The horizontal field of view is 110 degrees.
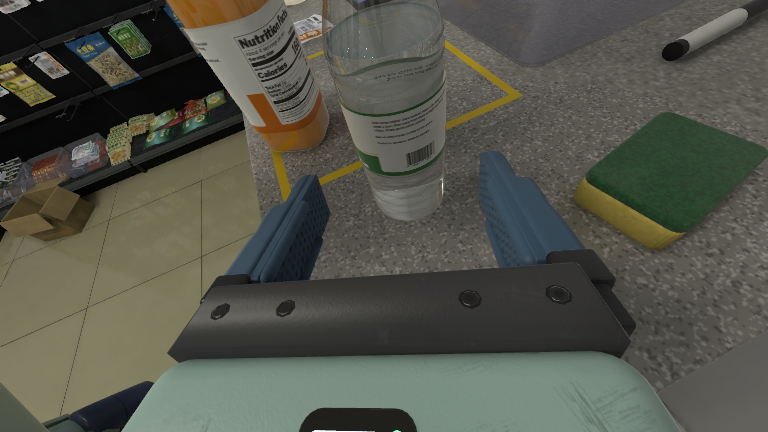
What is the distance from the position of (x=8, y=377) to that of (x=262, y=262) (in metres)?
2.15

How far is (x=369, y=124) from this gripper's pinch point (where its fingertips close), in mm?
38

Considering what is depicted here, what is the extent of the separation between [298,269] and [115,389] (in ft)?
5.32

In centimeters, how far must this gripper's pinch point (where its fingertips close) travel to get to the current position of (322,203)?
4.4

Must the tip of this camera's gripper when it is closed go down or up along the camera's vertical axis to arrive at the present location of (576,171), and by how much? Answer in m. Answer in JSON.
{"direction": "up", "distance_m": 0.021}

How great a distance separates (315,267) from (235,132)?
2126 millimetres

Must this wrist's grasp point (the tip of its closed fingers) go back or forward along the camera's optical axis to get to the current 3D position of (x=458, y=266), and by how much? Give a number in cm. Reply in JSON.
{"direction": "forward", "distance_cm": 5.5}

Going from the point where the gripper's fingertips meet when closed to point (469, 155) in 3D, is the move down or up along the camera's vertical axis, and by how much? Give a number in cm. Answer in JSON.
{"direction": "up", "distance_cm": 4.2}

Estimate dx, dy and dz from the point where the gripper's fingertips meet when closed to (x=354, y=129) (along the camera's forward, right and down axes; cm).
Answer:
(1.3, -2.6, -3.5)

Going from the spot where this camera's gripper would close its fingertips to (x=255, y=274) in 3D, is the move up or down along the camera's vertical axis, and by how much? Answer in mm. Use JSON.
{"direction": "down", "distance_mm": 37}

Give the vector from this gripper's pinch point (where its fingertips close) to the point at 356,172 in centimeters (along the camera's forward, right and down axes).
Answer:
(12.8, -3.6, -2.8)

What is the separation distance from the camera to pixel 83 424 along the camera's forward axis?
0.47m

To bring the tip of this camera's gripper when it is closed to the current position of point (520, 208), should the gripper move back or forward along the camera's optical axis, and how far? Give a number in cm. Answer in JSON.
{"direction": "back", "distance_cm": 5.6}

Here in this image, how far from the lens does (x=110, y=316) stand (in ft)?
4.35

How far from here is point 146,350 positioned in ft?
3.92

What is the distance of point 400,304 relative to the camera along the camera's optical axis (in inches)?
2.42

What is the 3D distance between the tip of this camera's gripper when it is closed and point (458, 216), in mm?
97

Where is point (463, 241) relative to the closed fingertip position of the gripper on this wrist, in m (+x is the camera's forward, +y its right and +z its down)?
(0.065, 0.055, 0.037)

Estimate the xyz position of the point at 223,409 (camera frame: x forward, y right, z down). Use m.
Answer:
(0.049, -0.029, 0.035)

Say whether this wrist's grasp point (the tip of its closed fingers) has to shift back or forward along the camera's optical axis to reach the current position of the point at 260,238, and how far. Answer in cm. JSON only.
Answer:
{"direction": "back", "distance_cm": 4.4}
